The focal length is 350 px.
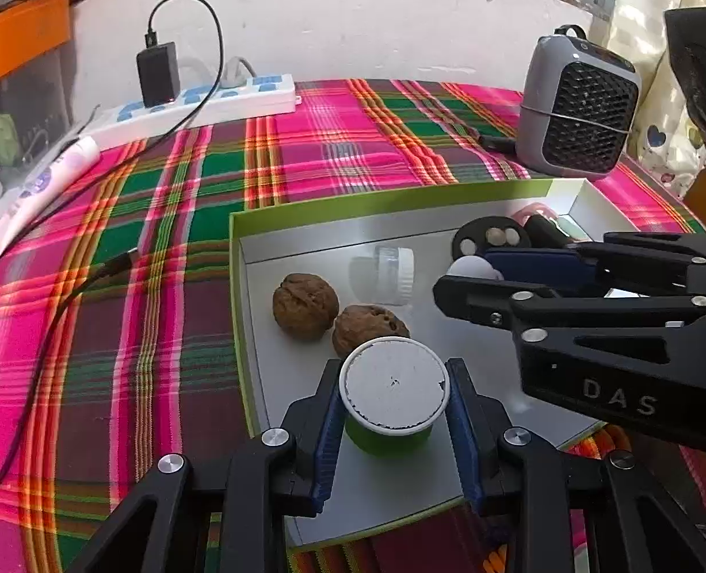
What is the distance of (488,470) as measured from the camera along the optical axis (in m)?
0.07

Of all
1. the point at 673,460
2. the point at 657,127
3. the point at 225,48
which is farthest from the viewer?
the point at 657,127

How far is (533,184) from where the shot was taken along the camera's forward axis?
0.20 metres

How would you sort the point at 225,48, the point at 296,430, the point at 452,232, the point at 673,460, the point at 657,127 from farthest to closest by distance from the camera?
the point at 657,127 > the point at 225,48 > the point at 452,232 > the point at 673,460 > the point at 296,430

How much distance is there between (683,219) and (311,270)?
40.6cm

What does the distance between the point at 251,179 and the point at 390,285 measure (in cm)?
15.2

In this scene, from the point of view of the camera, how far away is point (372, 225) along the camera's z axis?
0.634ft

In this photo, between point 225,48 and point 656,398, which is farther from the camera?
point 225,48

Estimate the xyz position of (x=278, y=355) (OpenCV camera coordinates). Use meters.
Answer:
(-0.033, 0.030, 0.153)

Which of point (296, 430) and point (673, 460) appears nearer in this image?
point (296, 430)

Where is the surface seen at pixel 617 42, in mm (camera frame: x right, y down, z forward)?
(481, -468, 405)

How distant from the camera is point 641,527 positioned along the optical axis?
0.04 metres

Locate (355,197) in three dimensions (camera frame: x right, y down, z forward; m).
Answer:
(0.001, -0.045, 0.176)

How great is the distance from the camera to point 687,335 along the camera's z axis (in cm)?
5.7

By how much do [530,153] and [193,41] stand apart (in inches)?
18.30

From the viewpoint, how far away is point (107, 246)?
0.648ft

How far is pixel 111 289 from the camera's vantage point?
17.5 cm

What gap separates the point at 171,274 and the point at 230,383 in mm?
80

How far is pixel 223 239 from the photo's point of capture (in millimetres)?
202

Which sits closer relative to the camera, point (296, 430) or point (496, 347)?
point (296, 430)

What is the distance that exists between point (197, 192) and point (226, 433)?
0.18 m

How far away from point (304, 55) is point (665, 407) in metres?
0.55

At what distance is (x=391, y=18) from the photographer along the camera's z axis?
16.34 inches
